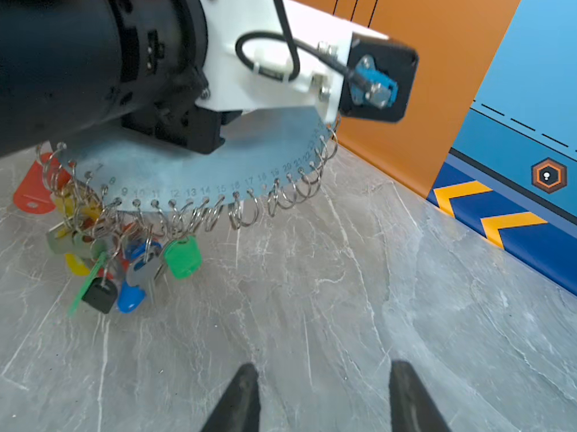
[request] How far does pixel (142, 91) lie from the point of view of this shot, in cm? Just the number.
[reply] 14.1
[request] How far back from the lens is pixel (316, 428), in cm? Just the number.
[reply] 30.2
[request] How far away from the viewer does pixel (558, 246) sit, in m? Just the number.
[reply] 0.525
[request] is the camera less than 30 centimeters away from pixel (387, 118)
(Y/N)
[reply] Y.
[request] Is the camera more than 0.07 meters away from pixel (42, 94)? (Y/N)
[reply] Y.
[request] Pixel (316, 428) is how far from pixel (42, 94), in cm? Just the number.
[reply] 27.6
